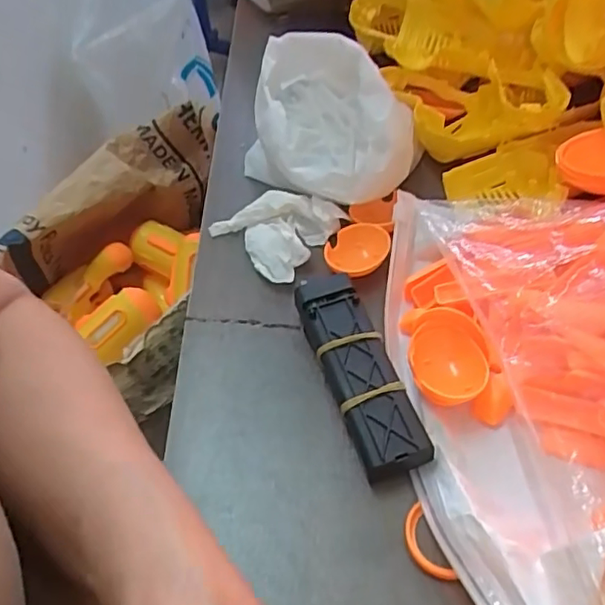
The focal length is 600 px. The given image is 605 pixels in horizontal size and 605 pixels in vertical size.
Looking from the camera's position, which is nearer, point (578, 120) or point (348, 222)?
point (348, 222)

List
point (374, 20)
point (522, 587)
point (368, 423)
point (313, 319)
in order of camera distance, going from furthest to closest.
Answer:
point (374, 20) → point (313, 319) → point (368, 423) → point (522, 587)

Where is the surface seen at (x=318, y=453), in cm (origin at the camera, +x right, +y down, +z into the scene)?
(0.8, 7.2, 28.4)

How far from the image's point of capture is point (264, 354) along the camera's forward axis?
328mm

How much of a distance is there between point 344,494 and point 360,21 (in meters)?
0.41

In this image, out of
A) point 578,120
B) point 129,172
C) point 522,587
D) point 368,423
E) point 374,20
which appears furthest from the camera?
point 129,172

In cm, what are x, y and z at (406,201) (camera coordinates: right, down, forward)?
(6.4, -6.3, 36.8)

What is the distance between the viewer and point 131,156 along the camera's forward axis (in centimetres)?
73.8

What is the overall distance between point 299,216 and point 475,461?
0.609ft

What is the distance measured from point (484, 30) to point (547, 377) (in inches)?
11.43

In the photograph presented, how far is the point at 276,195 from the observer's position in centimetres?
39.0

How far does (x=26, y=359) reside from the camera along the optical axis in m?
0.25

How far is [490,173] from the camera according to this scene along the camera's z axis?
0.40 m

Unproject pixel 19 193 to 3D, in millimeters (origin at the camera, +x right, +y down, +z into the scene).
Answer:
(-545, -210, 1149)

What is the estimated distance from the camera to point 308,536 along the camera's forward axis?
25.7 cm

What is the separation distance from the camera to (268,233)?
372 millimetres

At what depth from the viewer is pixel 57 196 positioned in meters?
0.67

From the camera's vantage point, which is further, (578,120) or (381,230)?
(578,120)

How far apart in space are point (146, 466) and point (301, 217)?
0.21 m

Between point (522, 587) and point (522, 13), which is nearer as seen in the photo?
point (522, 587)

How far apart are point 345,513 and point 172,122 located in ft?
1.92

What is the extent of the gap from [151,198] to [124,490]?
1.936 ft

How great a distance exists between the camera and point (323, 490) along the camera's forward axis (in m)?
0.27
